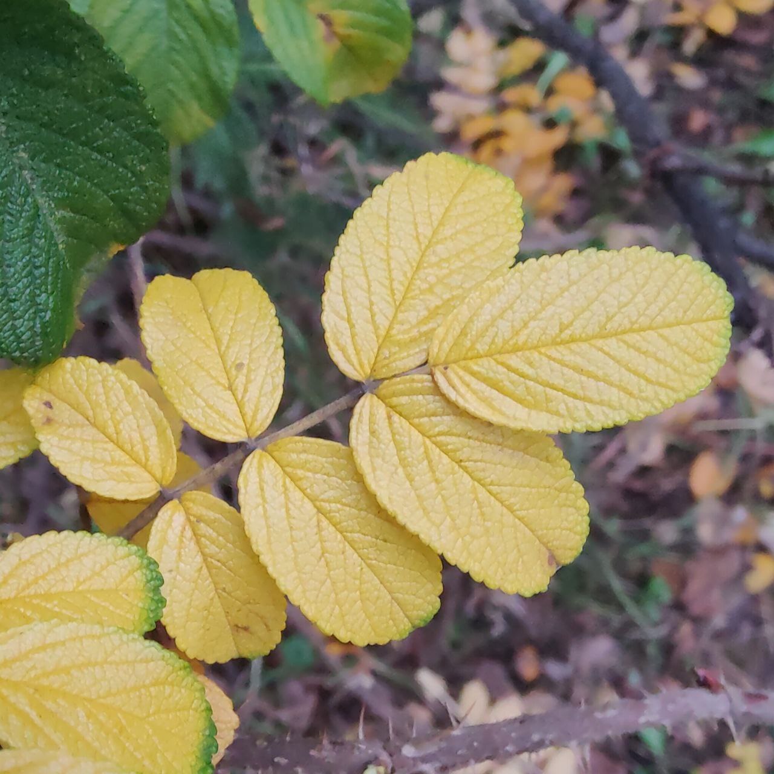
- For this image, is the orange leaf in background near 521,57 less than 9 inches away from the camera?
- No
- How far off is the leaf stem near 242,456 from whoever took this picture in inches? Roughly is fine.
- Somewhere near 6 inches.
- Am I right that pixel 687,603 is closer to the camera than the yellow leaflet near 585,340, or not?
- No
